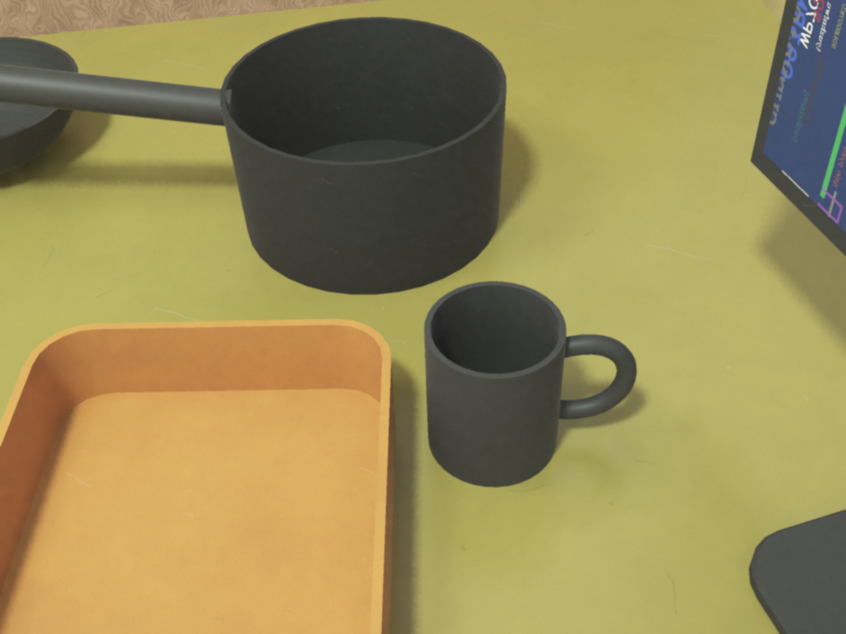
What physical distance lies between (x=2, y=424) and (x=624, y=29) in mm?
591

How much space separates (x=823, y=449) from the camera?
1.733 feet

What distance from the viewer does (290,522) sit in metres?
0.50

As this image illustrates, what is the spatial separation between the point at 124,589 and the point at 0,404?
0.498ft

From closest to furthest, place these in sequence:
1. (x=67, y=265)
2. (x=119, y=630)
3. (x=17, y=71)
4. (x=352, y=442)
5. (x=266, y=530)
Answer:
(x=119, y=630)
(x=266, y=530)
(x=352, y=442)
(x=17, y=71)
(x=67, y=265)

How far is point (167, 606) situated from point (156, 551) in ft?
0.10

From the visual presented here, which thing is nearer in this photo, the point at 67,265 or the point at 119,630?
the point at 119,630

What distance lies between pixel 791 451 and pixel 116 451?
0.34 meters

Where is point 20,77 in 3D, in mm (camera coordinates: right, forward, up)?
(-231, 600, 137)

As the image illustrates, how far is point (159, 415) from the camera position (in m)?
0.55

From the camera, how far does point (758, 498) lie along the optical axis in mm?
507

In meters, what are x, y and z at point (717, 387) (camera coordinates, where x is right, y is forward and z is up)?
(0.158, 0.562, -0.038)

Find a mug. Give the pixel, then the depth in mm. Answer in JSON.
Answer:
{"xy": [510, 407], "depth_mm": 478}

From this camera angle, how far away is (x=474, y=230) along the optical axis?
630 mm

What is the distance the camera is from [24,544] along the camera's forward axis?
496mm

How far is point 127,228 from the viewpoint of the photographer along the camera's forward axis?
2.230 feet

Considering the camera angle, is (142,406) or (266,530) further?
(142,406)

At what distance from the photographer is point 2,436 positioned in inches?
19.02
